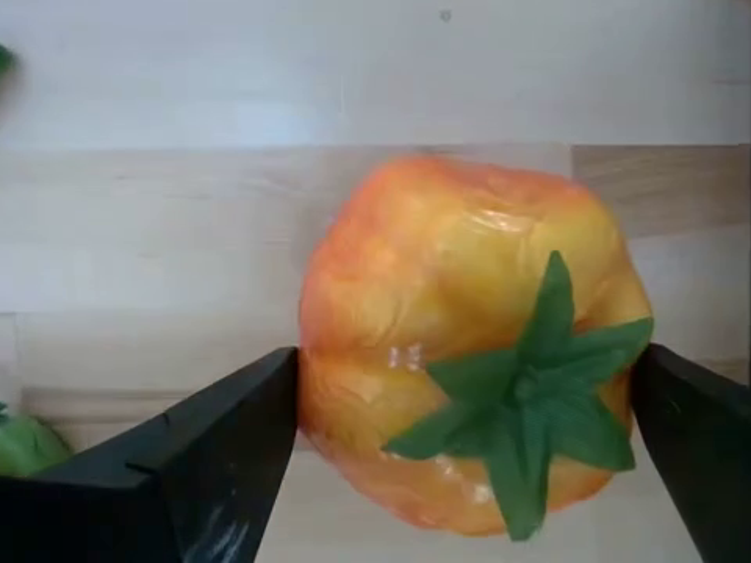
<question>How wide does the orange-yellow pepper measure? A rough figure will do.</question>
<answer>7 cm</answer>
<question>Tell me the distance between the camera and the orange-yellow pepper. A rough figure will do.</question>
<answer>9 cm</answer>
